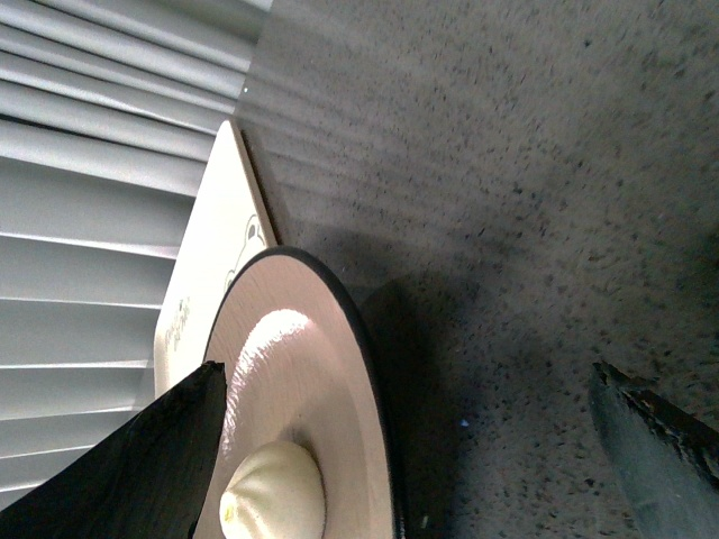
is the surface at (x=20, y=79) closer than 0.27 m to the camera no
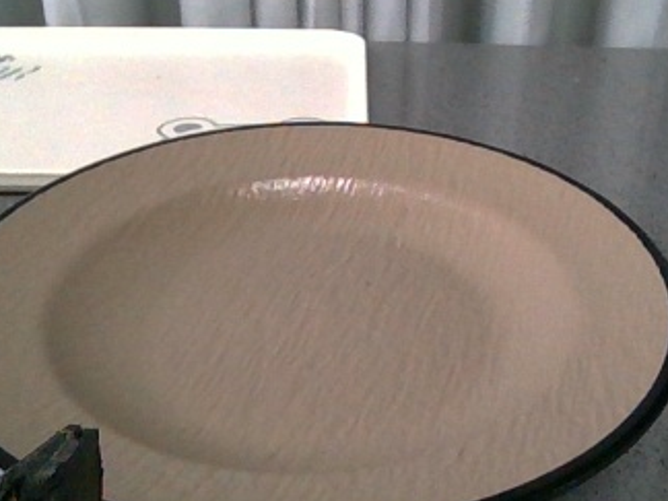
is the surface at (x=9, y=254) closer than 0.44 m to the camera yes
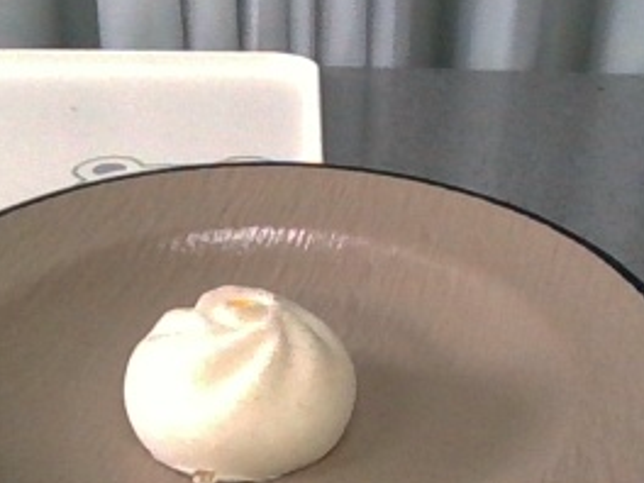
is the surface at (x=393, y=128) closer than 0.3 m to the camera no
